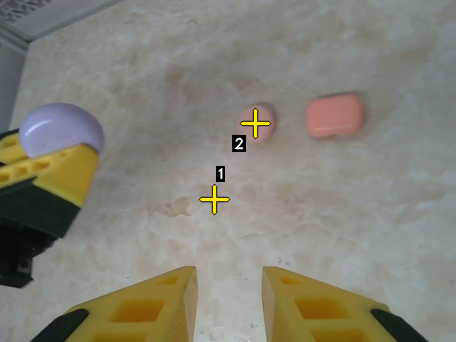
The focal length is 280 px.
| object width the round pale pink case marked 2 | 4.9cm |
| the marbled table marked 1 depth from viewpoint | 36.9cm |
